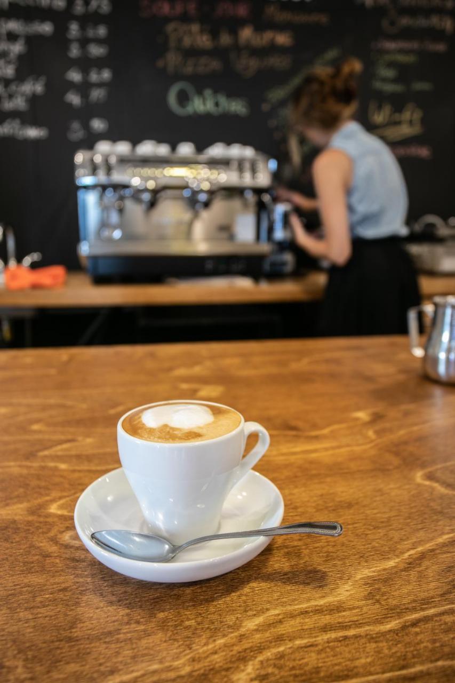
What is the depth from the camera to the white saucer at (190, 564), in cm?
49.9
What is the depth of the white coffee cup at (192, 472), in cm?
46.6
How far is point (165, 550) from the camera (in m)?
0.446
